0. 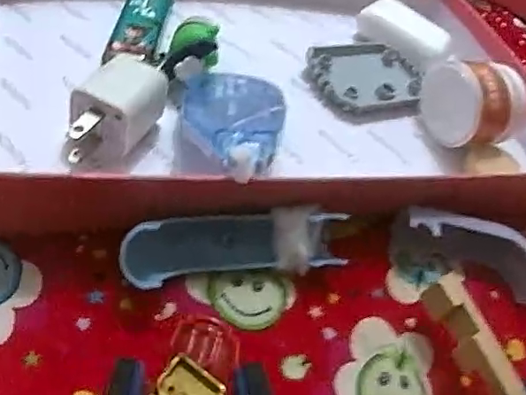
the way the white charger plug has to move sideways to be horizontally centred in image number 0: right.
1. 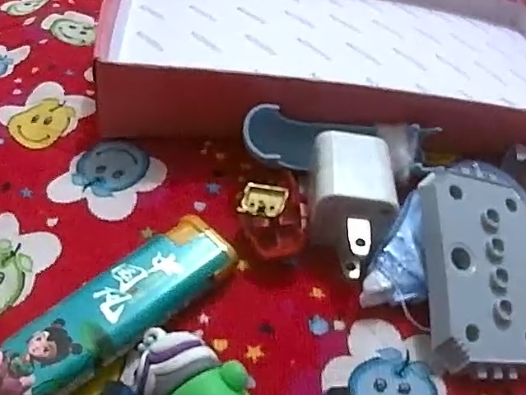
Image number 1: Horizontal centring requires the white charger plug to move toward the left.
